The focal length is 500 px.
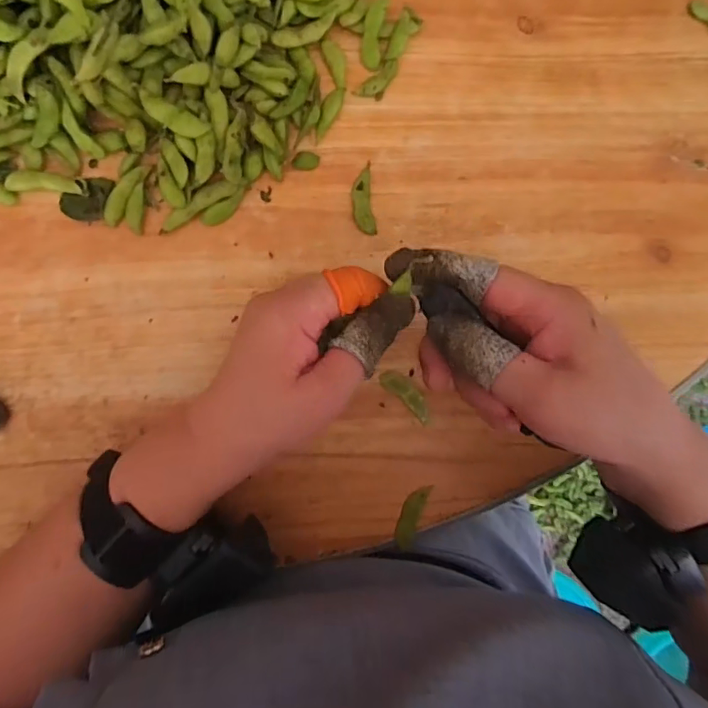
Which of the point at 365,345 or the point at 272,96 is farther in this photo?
the point at 272,96

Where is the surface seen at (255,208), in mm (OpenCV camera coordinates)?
(-62, -92, 309)

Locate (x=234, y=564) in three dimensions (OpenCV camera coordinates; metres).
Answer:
(-0.061, 0.106, 0.260)

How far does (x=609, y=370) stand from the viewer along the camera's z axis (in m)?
0.219

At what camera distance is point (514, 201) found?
1.084ft

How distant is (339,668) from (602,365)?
0.168 meters

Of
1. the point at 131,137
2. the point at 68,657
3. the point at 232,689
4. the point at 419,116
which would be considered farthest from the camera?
the point at 419,116

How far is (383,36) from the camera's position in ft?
1.008

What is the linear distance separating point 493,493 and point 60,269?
306 mm

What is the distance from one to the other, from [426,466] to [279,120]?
0.235 m

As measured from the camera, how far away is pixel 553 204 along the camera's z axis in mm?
335

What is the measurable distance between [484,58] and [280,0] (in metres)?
0.137

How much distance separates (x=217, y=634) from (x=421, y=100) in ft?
1.054

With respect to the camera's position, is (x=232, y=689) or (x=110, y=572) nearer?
(x=232, y=689)

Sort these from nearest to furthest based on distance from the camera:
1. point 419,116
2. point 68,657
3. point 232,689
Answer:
point 232,689 < point 68,657 < point 419,116

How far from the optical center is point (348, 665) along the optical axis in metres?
0.222

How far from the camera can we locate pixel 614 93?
340 millimetres

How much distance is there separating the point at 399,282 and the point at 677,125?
0.254 m

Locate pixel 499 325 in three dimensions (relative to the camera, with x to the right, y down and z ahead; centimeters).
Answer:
(7.3, -1.5, 25.6)

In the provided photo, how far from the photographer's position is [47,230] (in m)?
0.293

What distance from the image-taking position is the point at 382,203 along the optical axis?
0.319m

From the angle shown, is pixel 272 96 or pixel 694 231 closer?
pixel 272 96

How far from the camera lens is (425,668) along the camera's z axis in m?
0.205
